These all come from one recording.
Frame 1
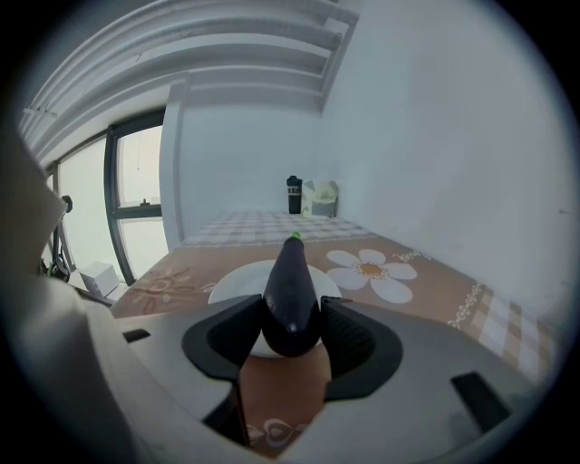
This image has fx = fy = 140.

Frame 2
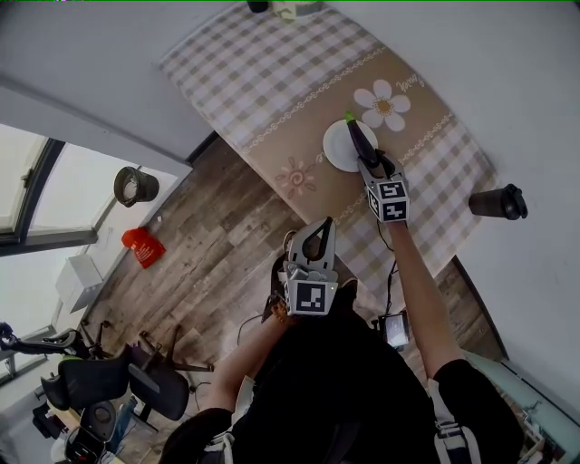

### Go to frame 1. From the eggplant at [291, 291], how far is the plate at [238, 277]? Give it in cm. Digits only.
11.9

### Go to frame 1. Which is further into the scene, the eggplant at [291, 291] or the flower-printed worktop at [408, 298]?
flower-printed worktop

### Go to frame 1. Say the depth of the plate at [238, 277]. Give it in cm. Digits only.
18.4

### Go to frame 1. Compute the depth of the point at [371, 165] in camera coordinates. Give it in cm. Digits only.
46.4

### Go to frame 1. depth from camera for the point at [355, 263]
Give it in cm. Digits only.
25.9

